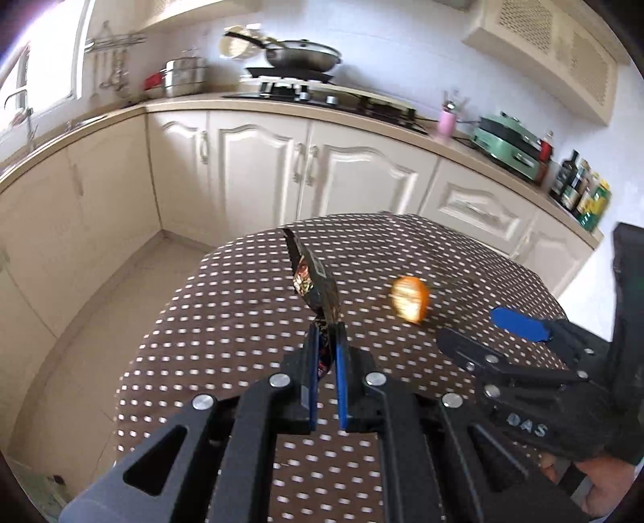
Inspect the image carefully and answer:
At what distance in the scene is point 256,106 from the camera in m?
0.661

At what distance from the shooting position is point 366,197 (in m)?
0.787

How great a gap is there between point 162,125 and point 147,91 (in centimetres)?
68.4

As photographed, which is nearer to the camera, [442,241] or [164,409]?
[164,409]

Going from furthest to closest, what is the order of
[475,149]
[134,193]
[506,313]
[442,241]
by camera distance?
[134,193]
[475,149]
[442,241]
[506,313]

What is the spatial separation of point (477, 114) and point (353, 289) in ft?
4.077

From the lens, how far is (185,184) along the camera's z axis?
0.950 metres

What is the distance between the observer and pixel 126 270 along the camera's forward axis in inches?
38.77

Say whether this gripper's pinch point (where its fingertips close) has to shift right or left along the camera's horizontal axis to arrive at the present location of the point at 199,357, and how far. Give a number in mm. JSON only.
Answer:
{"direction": "left", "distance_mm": 90}

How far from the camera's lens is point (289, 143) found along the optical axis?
732 millimetres

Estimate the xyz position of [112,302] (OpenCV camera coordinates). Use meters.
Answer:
(-1.010, 0.162, 0.859)

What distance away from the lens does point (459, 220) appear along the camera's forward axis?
73.1 centimetres

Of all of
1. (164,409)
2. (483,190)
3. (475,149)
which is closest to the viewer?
(164,409)

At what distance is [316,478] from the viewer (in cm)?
10.9

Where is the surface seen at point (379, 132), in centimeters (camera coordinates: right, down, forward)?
(16.2, -39.7, 63.3)

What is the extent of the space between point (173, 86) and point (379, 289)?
58.41 inches

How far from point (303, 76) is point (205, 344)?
39.74 inches

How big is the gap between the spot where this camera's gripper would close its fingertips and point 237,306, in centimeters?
9.6

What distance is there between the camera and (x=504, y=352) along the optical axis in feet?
0.647

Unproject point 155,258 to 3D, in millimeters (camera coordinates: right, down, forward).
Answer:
(-912, -56, 1121)

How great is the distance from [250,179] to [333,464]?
91.4 cm

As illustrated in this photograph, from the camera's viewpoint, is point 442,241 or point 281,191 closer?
point 442,241

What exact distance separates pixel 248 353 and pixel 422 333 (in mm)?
149

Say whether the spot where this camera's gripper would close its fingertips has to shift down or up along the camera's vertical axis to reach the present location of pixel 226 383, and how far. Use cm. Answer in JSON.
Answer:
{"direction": "down", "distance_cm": 4.3}

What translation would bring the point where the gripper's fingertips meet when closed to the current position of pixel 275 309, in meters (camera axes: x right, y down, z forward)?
(-0.040, -0.001, 0.070)

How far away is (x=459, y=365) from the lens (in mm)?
126

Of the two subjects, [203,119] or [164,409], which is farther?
[203,119]
